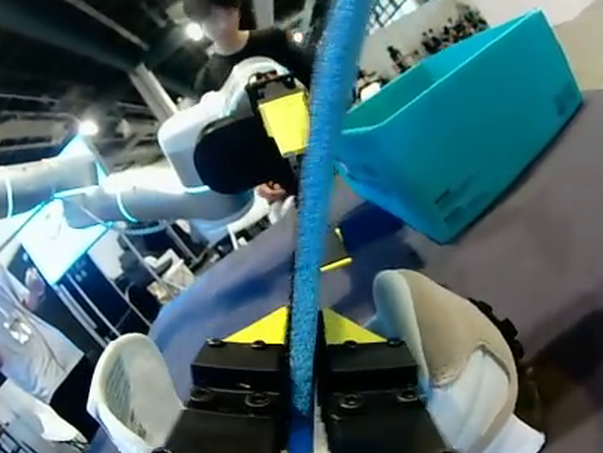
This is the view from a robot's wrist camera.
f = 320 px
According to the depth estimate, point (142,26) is 186.2 inches from the camera.
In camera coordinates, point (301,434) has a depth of 3.3 inches.
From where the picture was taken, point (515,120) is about 10.5 inches away.
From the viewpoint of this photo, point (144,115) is 247.3 inches away.
